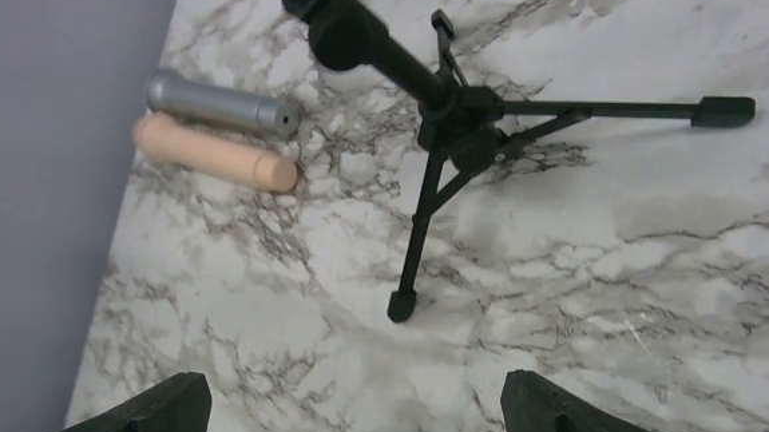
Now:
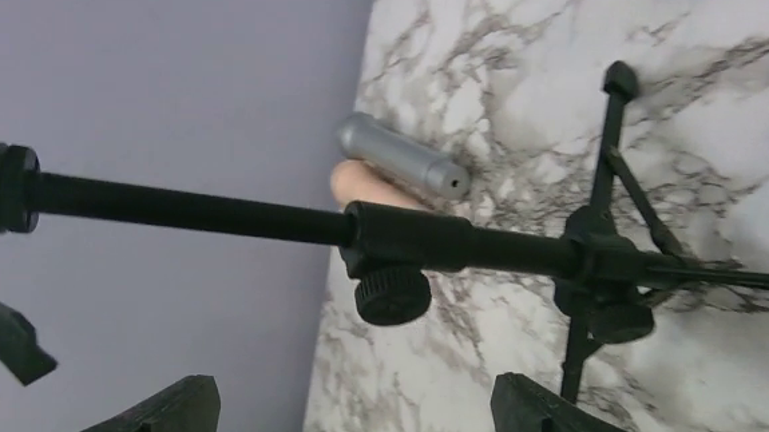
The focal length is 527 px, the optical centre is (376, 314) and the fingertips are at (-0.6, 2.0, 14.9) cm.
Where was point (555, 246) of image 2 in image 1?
[434, 75]
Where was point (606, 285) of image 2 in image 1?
[463, 120]
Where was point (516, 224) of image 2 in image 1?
[347, 148]
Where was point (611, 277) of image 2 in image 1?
[472, 105]
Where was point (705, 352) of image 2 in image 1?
[514, 206]
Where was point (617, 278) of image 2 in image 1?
[476, 106]
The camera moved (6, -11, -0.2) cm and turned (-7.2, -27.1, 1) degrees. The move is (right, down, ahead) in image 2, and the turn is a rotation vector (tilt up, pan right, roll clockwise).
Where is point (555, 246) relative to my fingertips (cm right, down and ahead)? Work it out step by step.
Same point in image 1: (434, 75)
Lens distortion: small
Corrected for the turn = (434, 75) rotated by (7.2, 27.1, -1) degrees = (735, -74)
Parallax in y = -74 - 246 = -320 px
Pixels from centre = -74 - 314 = -388 px
Depth = (focal length * move down - pixels from centre * move ahead) / parallax = (527 * (-11) - (-388) * (-0.2)) / (-320) = (-5797 - 77.6) / (-320) = -5874.6 / (-320) = 18.4 cm
Right of the camera = (x - centre x) * depth / focal length = (555 - 376) * 18.4 / 527 = 6.2 cm
Down from the camera = (y - centre y) * depth / focal length = (246 - 314) * 18.4 / 527 = -2.4 cm
From the fingertips = (right, down, depth) - fingertips = (6.2, -2.4, 18.4) - (-0.6, 2.0, 14.9) = (6.8, -4.4, 3.5) cm
Would the fingertips close on that exact spot? no
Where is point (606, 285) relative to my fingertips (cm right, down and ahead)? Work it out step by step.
Same point in image 1: (463, 120)
Lens distortion: small
Corrected for the turn = (463, 120) rotated by (7.2, 27.1, -1) degrees = (778, -22)
Parallax in y = -22 - 285 = -307 px
Pixels from centre = -22 - 314 = -336 px
Depth = (focal length * move down - pixels from centre * move ahead) / parallax = (527 * (-11) - (-336) * (-0.2)) / (-307) = (-5797 - 67.2) / (-307) = -5864.2 / (-307) = 19.1 cm
Right of the camera = (x - centre x) * depth / focal length = (606 - 376) * 19.1 / 527 = 8.3 cm
Down from the camera = (y - centre y) * depth / focal length = (285 - 314) * 19.1 / 527 = -1.1 cm
From the fingertips = (right, down, depth) - fingertips = (8.3, -1.1, 19.1) - (-0.6, 2.0, 14.9) = (8.9, -3.1, 4.2) cm
Would the fingertips close on that exact spot? no
